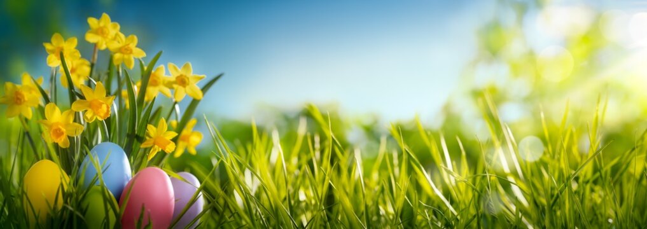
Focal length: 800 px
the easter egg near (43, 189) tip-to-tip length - 54 millimeters
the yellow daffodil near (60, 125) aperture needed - 41 millimeters
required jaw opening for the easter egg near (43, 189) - 35 millimeters
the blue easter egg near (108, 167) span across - 44 millimeters
